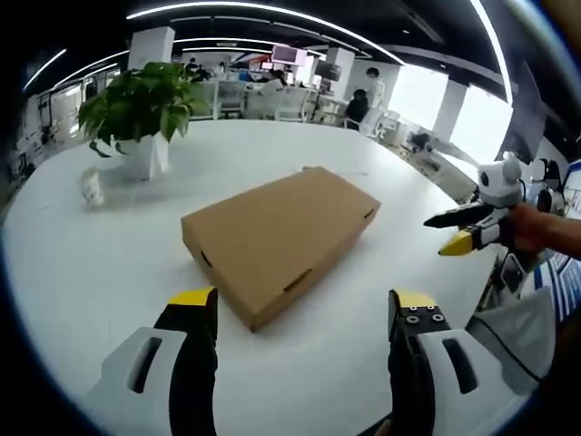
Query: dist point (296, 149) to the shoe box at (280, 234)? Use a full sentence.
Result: The estimated distance from the shoe box at (280, 234) to point (296, 149) is 21.1 inches.
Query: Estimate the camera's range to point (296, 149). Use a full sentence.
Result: The camera is separated from point (296, 149) by 27.4 inches.
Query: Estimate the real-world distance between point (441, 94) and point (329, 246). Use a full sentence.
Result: The distance separating point (441, 94) and point (329, 246) is roughly 230.5 inches.
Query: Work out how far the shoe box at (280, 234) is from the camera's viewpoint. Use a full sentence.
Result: The shoe box at (280, 234) lies at roughly 9.0 inches from the camera.
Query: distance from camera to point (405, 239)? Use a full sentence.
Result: The camera sees point (405, 239) at a depth of 16.4 inches.
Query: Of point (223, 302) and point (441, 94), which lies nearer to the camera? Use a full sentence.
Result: Comparing point (223, 302) and point (441, 94), the smaller distance from the camera belongs to point (223, 302).
